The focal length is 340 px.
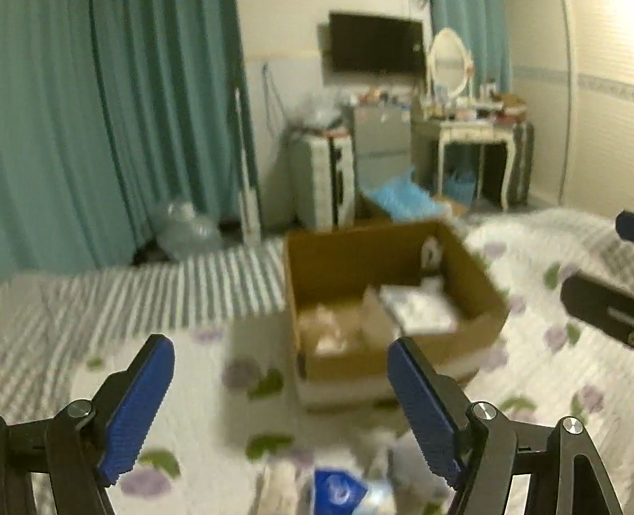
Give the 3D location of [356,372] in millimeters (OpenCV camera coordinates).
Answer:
(35, 97, 276)

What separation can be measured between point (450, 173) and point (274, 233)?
135.1 centimetres

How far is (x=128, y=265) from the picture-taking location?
1824 mm

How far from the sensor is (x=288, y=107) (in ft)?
6.64

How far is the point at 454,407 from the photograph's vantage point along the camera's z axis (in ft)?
0.25

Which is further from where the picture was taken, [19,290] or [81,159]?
[81,159]

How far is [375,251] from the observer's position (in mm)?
439

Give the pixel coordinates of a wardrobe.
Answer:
(600,90)

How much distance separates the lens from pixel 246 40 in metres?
1.77

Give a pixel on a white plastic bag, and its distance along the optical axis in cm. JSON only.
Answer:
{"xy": [407, 455], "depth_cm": 27.2}

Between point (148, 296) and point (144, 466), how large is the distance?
0.29 meters

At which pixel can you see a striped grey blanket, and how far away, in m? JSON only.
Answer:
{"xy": [103, 312], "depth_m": 0.435}

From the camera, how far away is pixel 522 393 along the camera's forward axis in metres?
0.32

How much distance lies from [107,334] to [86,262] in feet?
3.71

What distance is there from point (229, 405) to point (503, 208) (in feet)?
8.65

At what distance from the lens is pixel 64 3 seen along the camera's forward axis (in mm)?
959

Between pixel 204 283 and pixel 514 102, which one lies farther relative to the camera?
pixel 514 102

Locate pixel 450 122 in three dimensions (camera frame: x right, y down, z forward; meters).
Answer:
(0.885, -0.854, 1.963)

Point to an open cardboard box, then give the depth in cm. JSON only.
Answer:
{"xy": [354, 263], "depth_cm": 44.3}

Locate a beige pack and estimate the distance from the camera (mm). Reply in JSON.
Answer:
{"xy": [276, 491], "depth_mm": 246}

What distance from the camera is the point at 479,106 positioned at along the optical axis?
2110 millimetres

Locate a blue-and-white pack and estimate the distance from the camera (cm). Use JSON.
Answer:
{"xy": [348, 491], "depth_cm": 23.3}

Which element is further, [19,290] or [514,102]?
[514,102]
